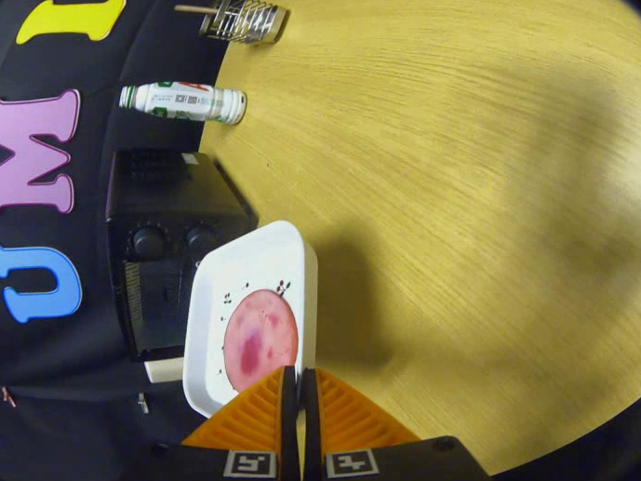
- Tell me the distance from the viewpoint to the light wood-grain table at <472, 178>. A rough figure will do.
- About 18cm from the camera.
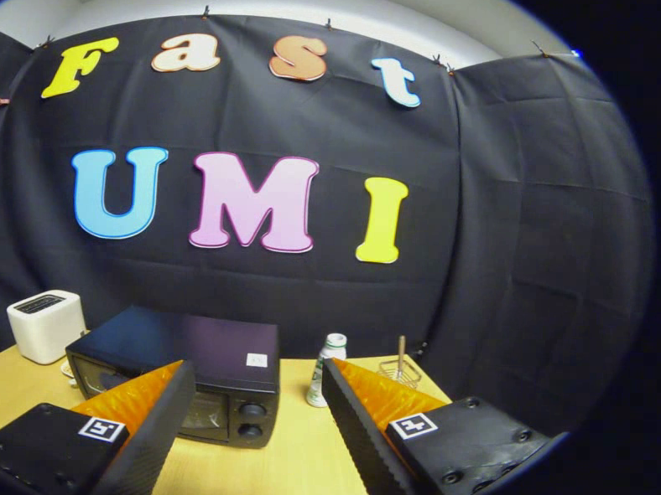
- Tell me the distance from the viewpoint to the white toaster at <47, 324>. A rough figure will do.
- About 34cm from the camera.
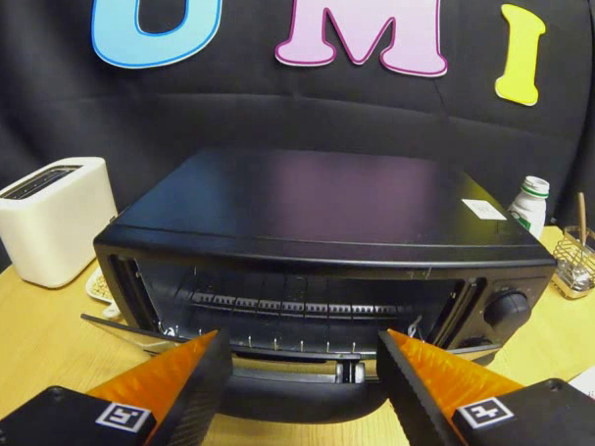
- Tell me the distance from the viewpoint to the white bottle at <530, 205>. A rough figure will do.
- About 34cm from the camera.
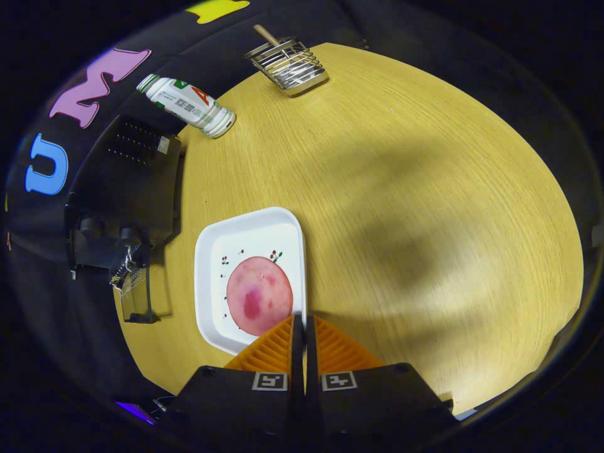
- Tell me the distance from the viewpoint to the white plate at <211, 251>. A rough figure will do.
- About 23cm from the camera.
